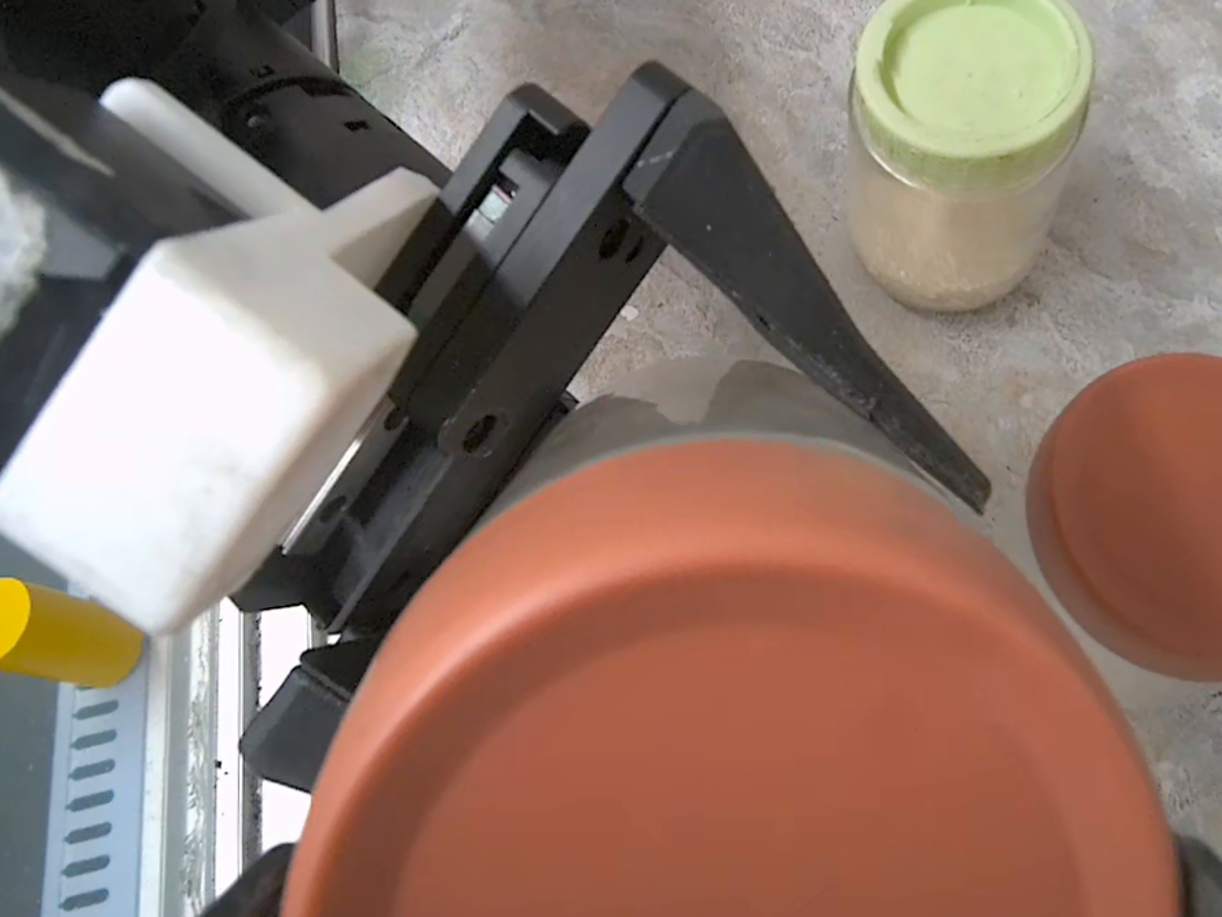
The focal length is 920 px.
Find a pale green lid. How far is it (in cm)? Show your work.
Location: (974, 50)
Endpoints: (855, 80), (1091, 80)
Size in the image = 1091 - 855 = 236 px
True size ≈ 8.0 cm
Distance from the camera = focal length * true size / size in the image = 920 * 8.0 / 236 = 31.2 cm
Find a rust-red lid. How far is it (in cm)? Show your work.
Location: (736, 841)
Endpoints: (317, 785), (1152, 785)
Size in the image = 1152 - 317 = 835 px
True size ≈ 7.2 cm
Distance from the camera = focal length * true size / size in the image = 920 * 7.2 / 835 = 7.9 cm
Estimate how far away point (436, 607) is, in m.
0.083
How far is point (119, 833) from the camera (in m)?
0.360
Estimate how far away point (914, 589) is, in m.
0.078
